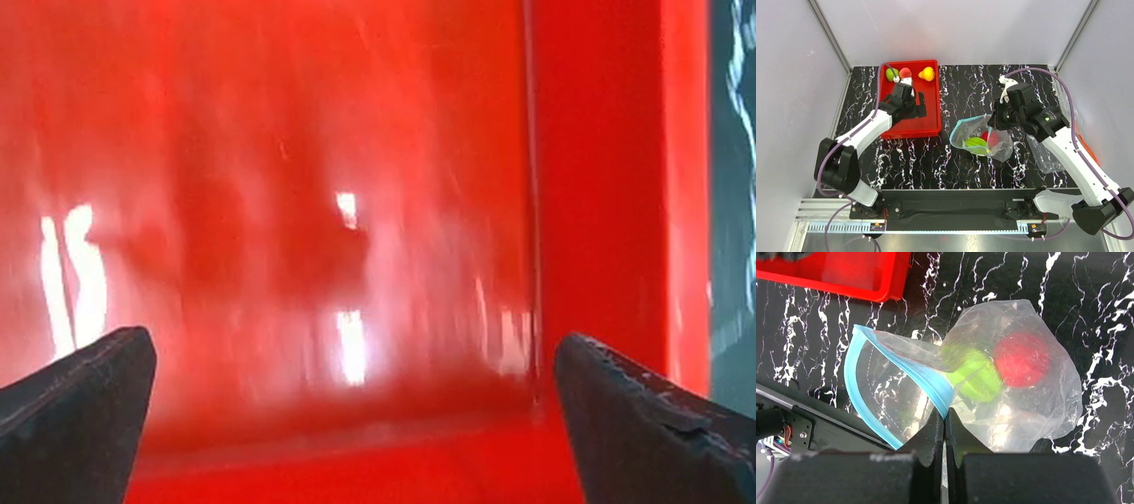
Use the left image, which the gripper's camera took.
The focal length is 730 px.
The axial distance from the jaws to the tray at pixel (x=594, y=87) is 0.106 metres.
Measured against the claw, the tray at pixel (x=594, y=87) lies right.
